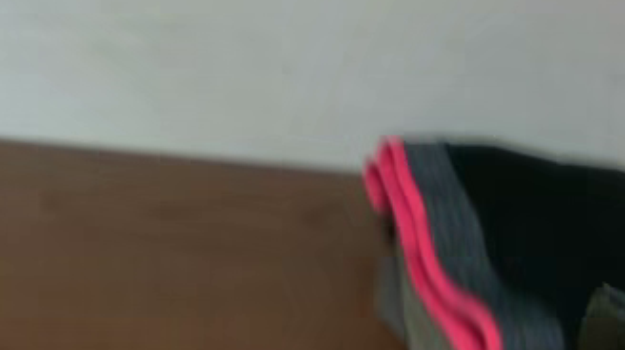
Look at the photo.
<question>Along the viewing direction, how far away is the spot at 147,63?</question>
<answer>61.1 cm</answer>
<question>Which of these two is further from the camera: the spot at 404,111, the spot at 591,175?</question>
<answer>The spot at 404,111</answer>
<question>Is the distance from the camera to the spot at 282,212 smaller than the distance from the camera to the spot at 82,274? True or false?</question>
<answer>False</answer>
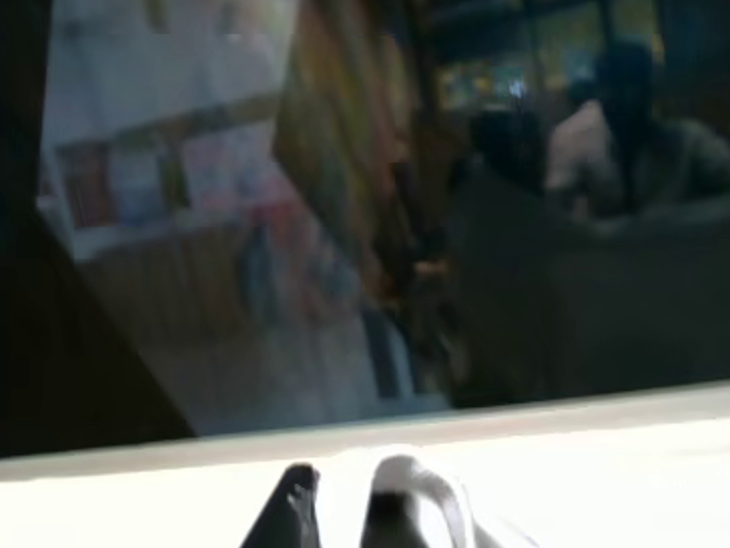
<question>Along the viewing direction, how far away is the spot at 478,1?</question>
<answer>41.9 cm</answer>
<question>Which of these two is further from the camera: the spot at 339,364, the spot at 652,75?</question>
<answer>The spot at 339,364</answer>
